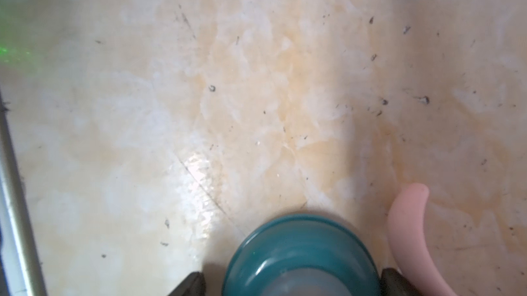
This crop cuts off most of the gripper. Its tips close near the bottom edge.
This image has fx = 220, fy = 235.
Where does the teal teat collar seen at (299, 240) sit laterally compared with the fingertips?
Right: 0.3 cm.

